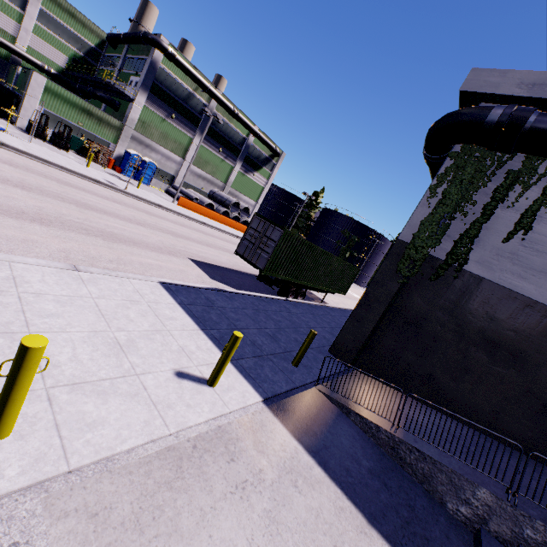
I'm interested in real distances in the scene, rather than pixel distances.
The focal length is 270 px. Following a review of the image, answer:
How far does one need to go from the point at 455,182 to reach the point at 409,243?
2.34 m

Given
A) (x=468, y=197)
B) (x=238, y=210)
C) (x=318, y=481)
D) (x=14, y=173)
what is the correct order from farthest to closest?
(x=238, y=210)
(x=14, y=173)
(x=468, y=197)
(x=318, y=481)

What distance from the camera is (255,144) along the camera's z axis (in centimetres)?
4391

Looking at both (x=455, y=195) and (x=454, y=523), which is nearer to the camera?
(x=454, y=523)

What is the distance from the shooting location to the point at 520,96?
7.96 m

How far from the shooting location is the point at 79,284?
630 cm

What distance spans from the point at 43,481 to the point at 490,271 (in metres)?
11.0

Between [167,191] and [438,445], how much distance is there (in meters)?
38.6

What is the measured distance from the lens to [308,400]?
673cm

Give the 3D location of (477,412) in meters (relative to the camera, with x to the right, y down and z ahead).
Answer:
(6.09, 4.15, 8.17)

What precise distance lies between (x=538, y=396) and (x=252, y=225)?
39.4ft

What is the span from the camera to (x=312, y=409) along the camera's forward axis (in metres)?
6.43

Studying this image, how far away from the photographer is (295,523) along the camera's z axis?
12.1 feet

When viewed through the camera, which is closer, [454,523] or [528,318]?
[454,523]

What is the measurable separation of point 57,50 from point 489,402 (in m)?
54.6

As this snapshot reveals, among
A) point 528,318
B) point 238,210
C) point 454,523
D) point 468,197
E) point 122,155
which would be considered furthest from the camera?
point 238,210

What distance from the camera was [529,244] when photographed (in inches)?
319

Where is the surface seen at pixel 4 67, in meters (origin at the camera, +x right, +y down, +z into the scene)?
(-32.56, -24.90, 33.12)

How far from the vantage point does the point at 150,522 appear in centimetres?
292

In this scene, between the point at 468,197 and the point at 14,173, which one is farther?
the point at 14,173

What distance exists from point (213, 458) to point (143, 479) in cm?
102

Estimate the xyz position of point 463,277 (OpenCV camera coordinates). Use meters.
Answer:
(6.18, 0.12, 8.88)

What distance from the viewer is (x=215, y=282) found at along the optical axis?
40.8ft
